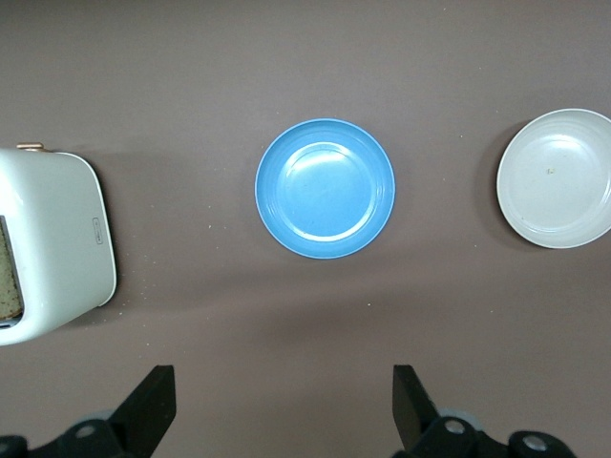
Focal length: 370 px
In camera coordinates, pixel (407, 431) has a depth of 13 cm.
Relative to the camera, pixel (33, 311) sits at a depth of 41 cm.
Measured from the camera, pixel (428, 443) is 10 cm away.
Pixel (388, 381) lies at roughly 59 cm from the camera.
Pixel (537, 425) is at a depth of 60 cm.
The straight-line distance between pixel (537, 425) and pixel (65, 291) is 73 cm.
